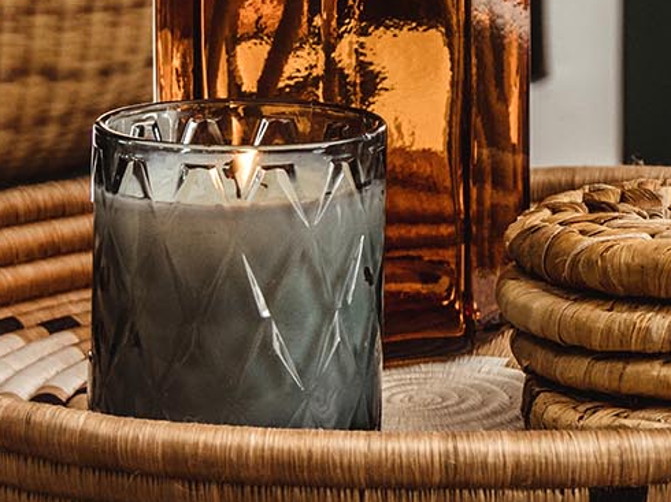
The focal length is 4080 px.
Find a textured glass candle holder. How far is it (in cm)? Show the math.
Location: (241, 263)
Opposite edges: (232, 101), (249, 426)
Size in pixels = √((249 − 232)² + (426 − 101)²) = 325 px
Actual size ≈ 8.8 cm
Distance = focal length × actual size / size in pixels = 4080 × 8.8 / 325 = 110.5 cm
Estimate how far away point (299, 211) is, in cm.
110.1
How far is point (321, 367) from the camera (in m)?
1.104
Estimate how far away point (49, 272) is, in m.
1.315
